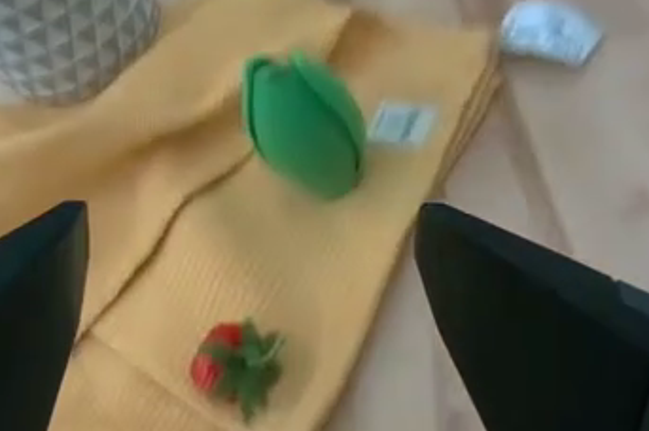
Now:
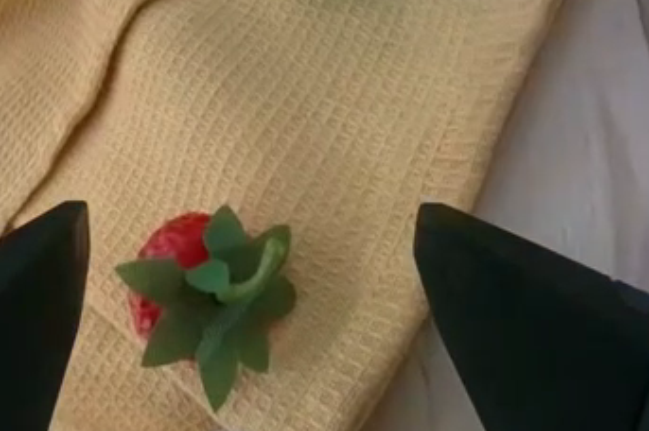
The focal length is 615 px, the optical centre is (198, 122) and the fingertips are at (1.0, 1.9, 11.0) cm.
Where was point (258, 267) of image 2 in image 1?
[271, 348]
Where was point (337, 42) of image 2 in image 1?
[302, 234]
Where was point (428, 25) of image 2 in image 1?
[349, 231]
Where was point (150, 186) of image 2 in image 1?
[191, 307]
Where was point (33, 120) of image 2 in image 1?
[104, 261]
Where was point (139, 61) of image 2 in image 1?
[184, 232]
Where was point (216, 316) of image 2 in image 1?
[245, 376]
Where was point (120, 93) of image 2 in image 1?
[171, 249]
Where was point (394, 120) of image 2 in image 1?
[332, 280]
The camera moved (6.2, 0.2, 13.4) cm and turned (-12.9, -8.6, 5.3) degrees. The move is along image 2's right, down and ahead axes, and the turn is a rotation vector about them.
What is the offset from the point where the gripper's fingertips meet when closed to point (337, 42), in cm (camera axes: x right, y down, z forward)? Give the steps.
In image 1: (302, 234)
Lens distortion: small
With the camera's turn undone = (302, 234) rotated by (12.9, 8.6, -5.3) degrees = (402, 81)
Parallax in x = 402 - 337 = 65 px
Pixels from centre = 402 - 198 = 204 px
Depth = (focal length * move right - pixels from centre * move ahead) / parallax = (615 * 6.2 - 204 * 13.4) / 65 = (3813 - 2733.6) / 65 = 1079.4 / 65 = 16.6 cm
Right of the camera = (x - centre x) * depth / focal length = (337 - 198) * 16.6 / 615 = 3.8 cm
Down from the camera = (y - centre y) * depth / focal length = (42 - 122) * 16.6 / 615 = -2.2 cm
Offset = (right, down, depth) - fingertips = (3.8, -2.2, 16.6) - (1.0, 1.9, 11.0) = (2.8, -4.1, 5.6) cm
Between the fingers? no
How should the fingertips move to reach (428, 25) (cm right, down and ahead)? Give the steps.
In image 1: (349, 231)
Lens distortion: small
With the camera's turn undone = (349, 231) rotated by (12.9, 8.6, -5.3) degrees = (453, 74)
Parallax in y = 74 - 25 = 49 px
Pixels from centre = 74 - 122 = -48 px
Depth = (focal length * move down - pixels from centre * move ahead) / parallax = (615 * 0.2 - (-48) * 13.4) / 49 = (123 - (-643.2)) / 49 = 766.2 / 49 = 15.6 cm
Right of the camera = (x - centre x) * depth / focal length = (428 - 198) * 15.6 / 615 = 5.8 cm
Down from the camera = (y - centre y) * depth / focal length = (25 - 122) * 15.6 / 615 = -2.5 cm
Offset = (right, down, depth) - fingertips = (5.8, -2.5, 15.6) - (1.0, 1.9, 11.0) = (4.8, -4.4, 4.6) cm
Between the fingers? no
